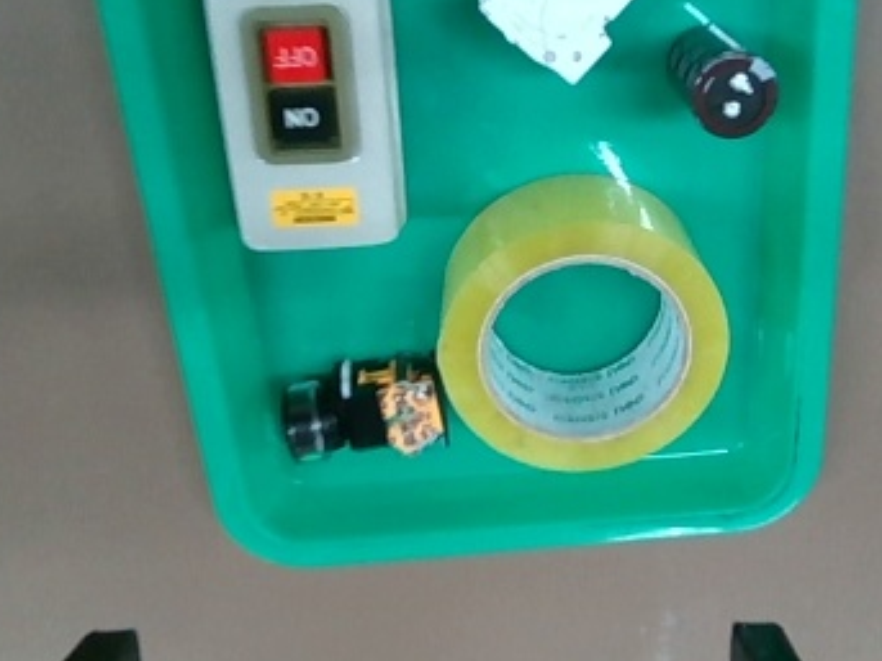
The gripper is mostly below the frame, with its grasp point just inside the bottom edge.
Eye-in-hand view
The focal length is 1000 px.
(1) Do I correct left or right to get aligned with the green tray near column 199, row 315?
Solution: Left, judging by the image.
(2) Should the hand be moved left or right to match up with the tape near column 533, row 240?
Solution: Easy: right.
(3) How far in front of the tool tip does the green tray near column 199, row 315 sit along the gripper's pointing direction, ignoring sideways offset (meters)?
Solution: 0.226 m.
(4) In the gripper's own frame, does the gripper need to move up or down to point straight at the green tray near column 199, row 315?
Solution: The gripper should go up.
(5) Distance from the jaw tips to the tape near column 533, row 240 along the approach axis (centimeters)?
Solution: Estimated 20.3 cm.
